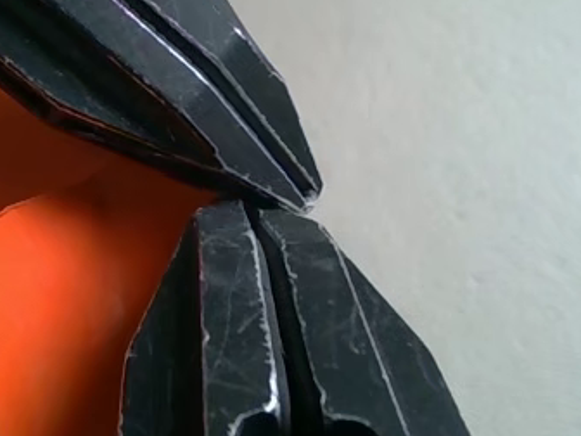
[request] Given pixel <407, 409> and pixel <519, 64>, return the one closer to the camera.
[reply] Pixel <407, 409>
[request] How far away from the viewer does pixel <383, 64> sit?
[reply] 12.0 cm
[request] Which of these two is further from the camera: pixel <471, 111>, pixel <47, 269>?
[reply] Pixel <471, 111>
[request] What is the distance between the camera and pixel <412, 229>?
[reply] 10.7 cm
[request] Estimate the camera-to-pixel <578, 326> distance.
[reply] 10.1 cm
